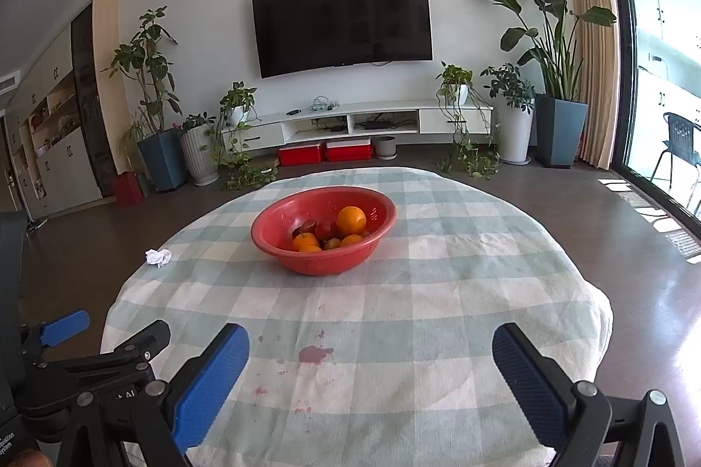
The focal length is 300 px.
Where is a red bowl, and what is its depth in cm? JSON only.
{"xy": [278, 220], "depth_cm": 43.0}
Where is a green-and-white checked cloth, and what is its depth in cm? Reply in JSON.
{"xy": [372, 403], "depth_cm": 22.2}
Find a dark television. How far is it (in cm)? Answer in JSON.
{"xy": [362, 17], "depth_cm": 176.0}
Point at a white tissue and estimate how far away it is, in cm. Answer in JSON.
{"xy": [155, 257], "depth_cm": 40.2}
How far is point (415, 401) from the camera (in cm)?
21.9
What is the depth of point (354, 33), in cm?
183.5
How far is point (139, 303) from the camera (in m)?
0.336
